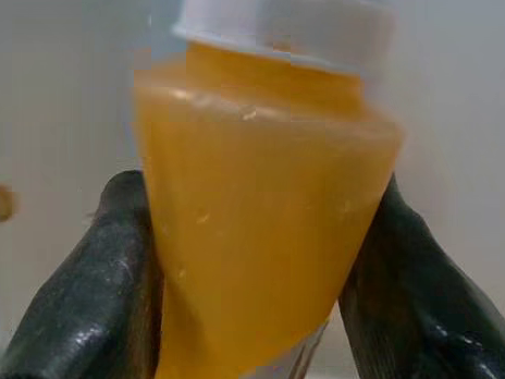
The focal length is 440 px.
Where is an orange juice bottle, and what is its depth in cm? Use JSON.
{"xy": [268, 153], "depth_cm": 5.7}
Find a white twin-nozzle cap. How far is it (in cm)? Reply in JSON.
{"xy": [282, 11], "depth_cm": 5.6}
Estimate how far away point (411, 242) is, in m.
0.065
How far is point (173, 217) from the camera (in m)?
0.065
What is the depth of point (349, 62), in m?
0.061
